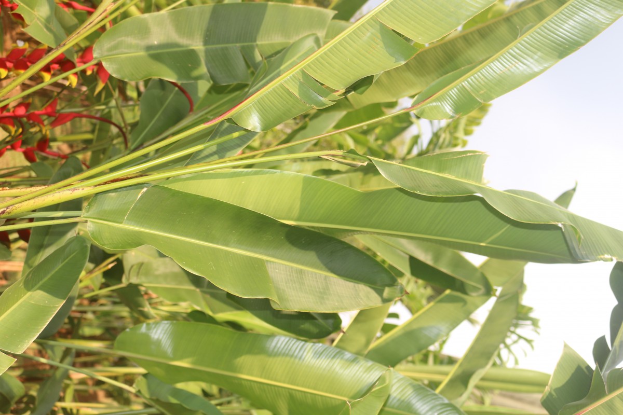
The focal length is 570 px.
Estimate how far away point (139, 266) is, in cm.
156.1
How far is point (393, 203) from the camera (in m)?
1.28
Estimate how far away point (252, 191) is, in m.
1.30
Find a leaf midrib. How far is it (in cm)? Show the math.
Location: (233, 249)
Edges: (88, 219), (385, 287)
Apparent size = √((385 − 88)² + (287 − 219)²) = 305 px
Actual size ≈ 65.2 cm
Distance = focal length × actual size ÷ apparent size = 570 × 65.2 ÷ 305 = 121.8 cm
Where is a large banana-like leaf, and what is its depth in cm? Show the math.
Location: (382, 213)
Edges: (164, 182), (566, 244)
Apparent size = √((566 − 164)² + (244 − 182)²) = 407 px
Actual size ≈ 92.4 cm
Distance = focal length × actual size ÷ apparent size = 570 × 92.4 ÷ 407 = 129.4 cm
